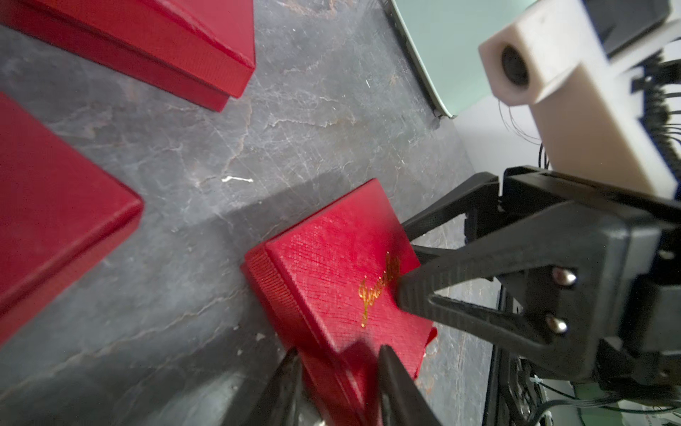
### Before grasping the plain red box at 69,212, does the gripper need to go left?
yep

